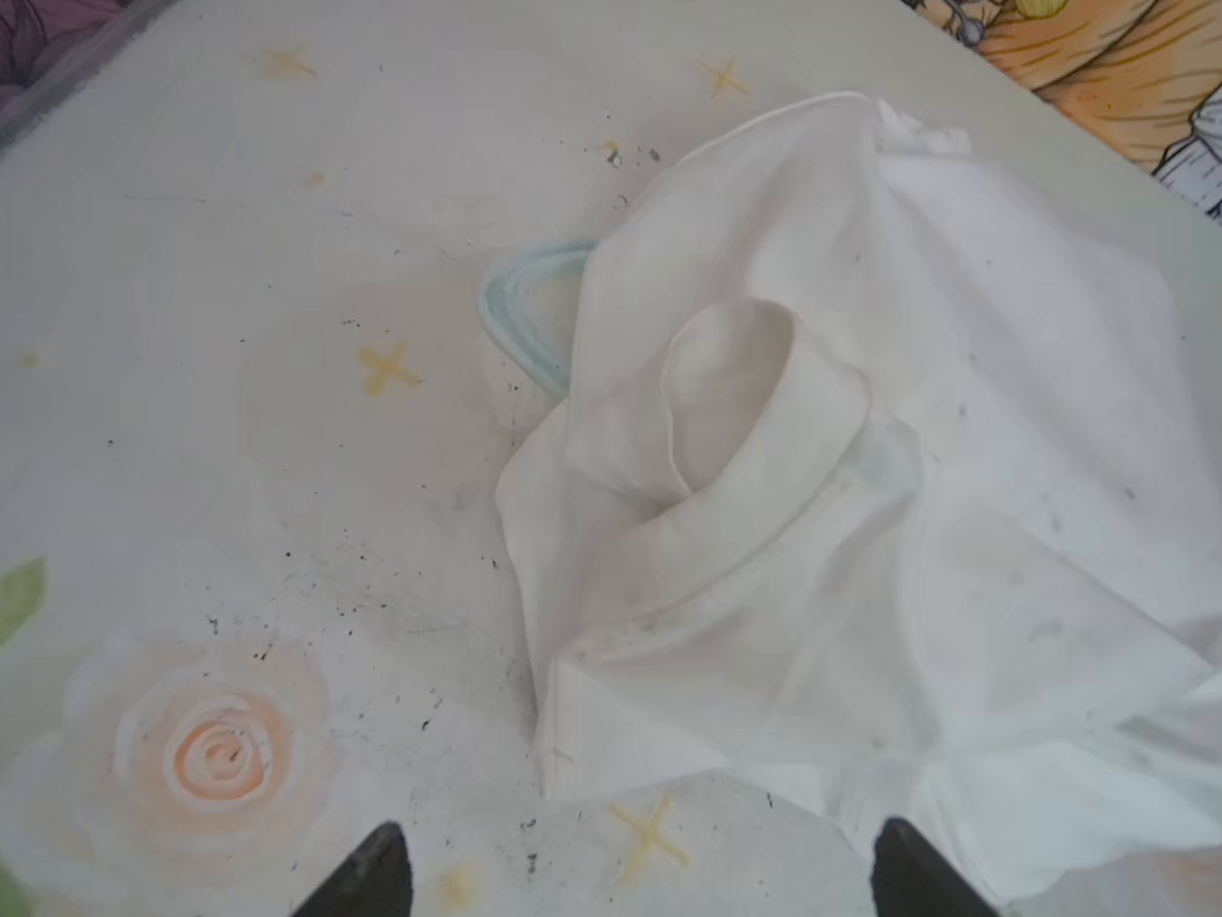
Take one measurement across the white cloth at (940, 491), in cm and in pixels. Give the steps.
Actual size ≈ 22.8 cm
Endpoints: (523, 600), (1193, 426)
Apparent size = √((1193 − 523)² + (600 − 426)²) = 692 px
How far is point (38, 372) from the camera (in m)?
0.207
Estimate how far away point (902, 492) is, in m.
0.166
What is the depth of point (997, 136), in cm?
34.5
